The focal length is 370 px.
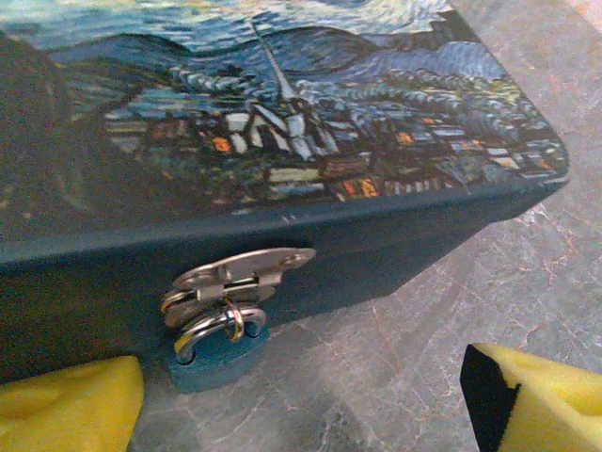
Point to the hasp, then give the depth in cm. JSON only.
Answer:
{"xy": [240, 273], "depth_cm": 6.3}

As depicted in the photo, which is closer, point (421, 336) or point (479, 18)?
point (421, 336)

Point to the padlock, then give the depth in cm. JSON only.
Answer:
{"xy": [218, 353], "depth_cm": 8.5}

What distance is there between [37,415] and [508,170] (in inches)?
3.87

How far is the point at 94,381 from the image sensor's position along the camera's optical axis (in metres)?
0.08

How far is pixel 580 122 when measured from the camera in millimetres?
288

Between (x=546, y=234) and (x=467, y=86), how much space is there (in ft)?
0.49

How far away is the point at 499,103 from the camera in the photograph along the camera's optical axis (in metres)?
0.09

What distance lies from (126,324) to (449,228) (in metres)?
0.07

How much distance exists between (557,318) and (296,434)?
13.4cm

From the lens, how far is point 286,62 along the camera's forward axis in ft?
0.24

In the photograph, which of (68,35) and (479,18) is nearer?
(68,35)

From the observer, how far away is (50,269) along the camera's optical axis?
4.6 cm

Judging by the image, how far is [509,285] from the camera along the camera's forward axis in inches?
6.59

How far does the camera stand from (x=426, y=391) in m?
0.13

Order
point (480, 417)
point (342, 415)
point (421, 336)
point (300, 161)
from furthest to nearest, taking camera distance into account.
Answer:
point (421, 336) → point (342, 415) → point (480, 417) → point (300, 161)

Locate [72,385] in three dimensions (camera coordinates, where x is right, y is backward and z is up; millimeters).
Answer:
(-45, -73, -32)

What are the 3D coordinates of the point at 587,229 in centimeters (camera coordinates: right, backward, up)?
(16.9, -21.3, -0.1)

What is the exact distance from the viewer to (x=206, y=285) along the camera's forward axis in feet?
0.20
